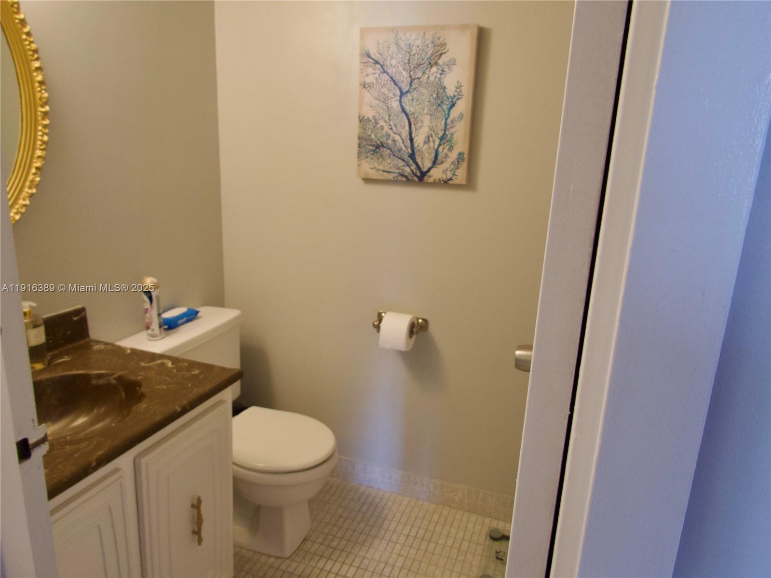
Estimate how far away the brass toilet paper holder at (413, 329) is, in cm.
202.7
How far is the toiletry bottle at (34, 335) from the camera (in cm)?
141.8
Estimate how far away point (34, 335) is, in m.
1.38
